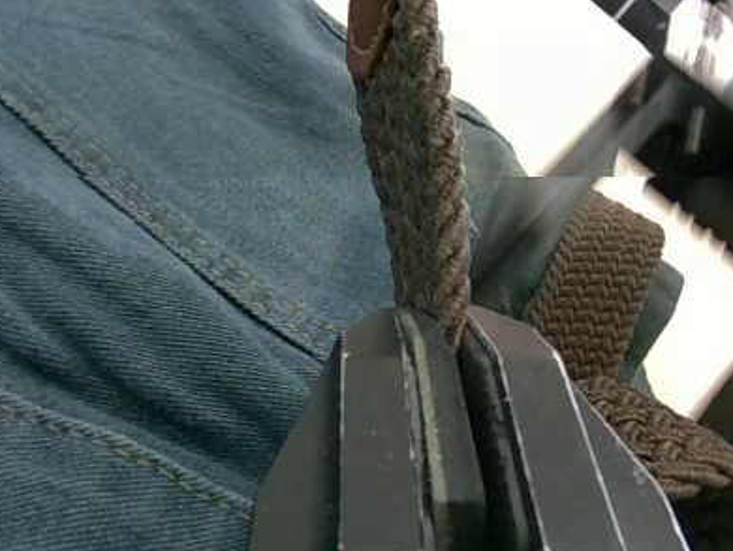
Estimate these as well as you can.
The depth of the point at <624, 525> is 6 cm.
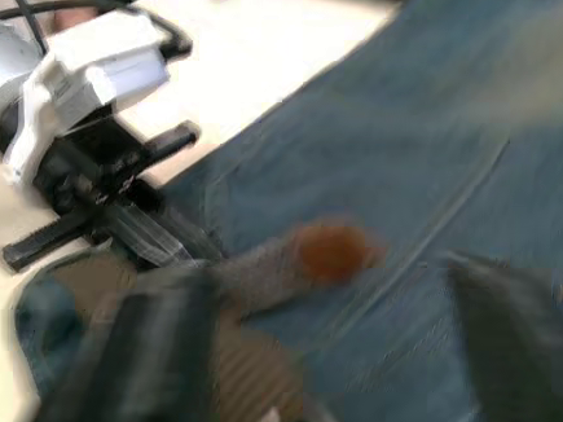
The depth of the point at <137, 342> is 7 cm.
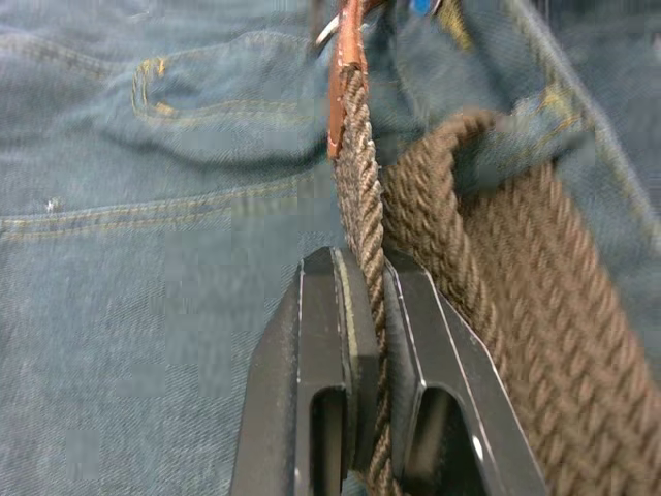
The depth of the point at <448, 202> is 8 cm.
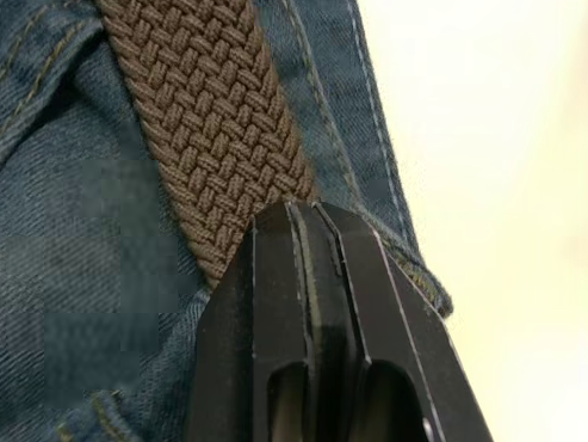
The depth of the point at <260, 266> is 7 cm.
